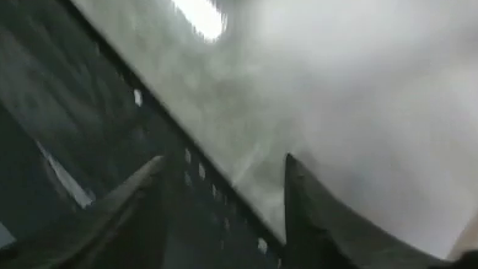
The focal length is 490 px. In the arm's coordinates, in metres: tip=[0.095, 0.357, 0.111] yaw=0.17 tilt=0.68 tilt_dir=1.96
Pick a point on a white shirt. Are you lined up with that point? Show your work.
White shirt: at (455, 64)
Where the gripper would land if lowered straight down: (269, 103)
Offset right in the picture ≈ 0.088 m
Offset up in the picture ≈ 0.022 m
Picture right, in the arm's axes = (cos(yaw), sin(yaw)) = (cos(0.17), sin(0.17)) = (0.986, 0.169)
Picture up, in the arm's axes = (-sin(yaw), cos(yaw)) = (-0.169, 0.986)
Move = offset right × picture right + offset up × picture up = 0.088 × (0.986, 0.169) + 0.022 × (-0.169, 0.986) = (0.083, 0.037) m
New position = tip + move = (0.095, 0.357) + (0.083, 0.037) = (0.178, 0.394) m
Distance to move = √(0.083² + 0.037²) = 0.091 m
Lined up (within 0.02 m)? 0.091 ≥ 0.02, so no
